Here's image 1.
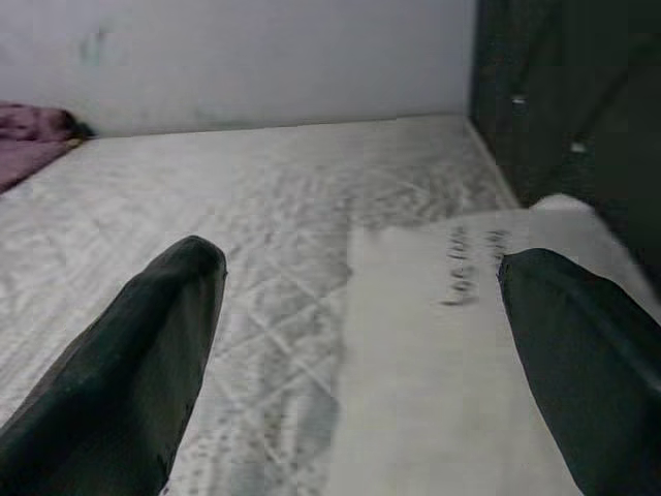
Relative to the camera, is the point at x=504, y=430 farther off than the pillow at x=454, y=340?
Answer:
Nope
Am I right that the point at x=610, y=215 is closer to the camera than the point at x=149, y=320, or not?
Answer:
Nope
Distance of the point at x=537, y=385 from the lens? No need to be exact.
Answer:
That's 0.09 m.
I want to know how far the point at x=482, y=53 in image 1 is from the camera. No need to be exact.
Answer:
The point at x=482, y=53 in image 1 sits about 1.02 m away.
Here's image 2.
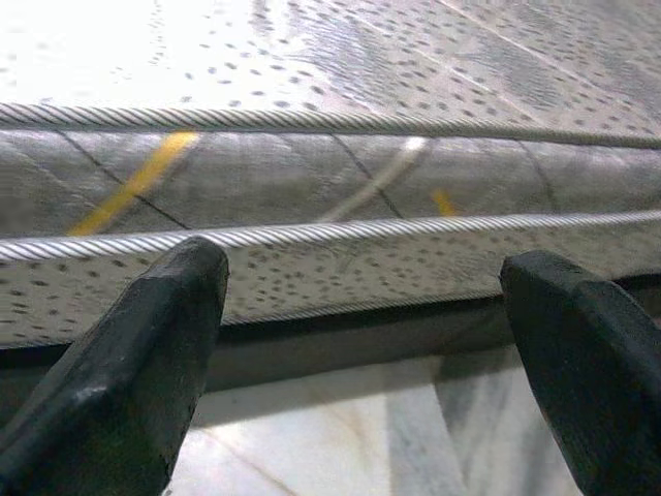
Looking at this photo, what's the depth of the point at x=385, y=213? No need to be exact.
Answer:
About 0.29 m from the camera.
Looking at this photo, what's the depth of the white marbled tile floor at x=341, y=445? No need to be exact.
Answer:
Roughly 0.56 m from the viewpoint.
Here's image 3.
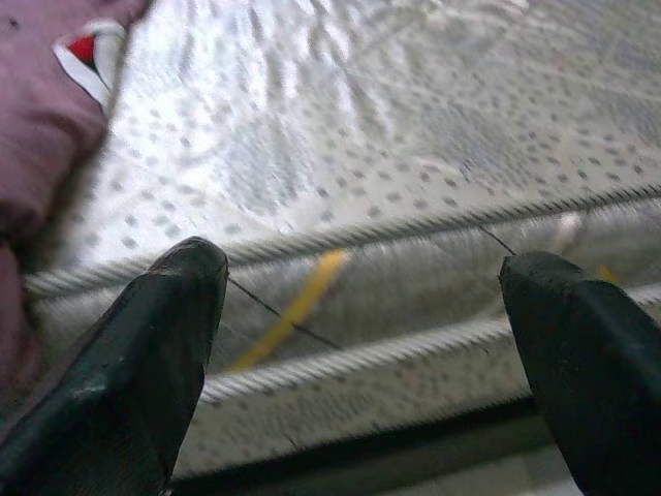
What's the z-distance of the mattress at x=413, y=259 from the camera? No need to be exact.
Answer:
Roughly 0.23 m.
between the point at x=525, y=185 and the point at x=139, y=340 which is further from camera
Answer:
That would be the point at x=525, y=185.
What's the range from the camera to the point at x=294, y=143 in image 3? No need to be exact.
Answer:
The point at x=294, y=143 in image 3 sits about 0.29 m away.
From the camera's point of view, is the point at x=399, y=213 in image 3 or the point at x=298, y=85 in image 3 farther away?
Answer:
The point at x=298, y=85 in image 3, by depth.
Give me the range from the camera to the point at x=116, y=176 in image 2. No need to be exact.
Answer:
Roughly 0.22 m.
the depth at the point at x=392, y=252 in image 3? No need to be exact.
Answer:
0.23 m from the camera.
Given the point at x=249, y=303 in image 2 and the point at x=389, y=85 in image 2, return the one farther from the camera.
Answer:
The point at x=249, y=303 in image 2 lies farther out.
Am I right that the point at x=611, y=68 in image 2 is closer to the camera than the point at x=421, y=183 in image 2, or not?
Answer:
Nope
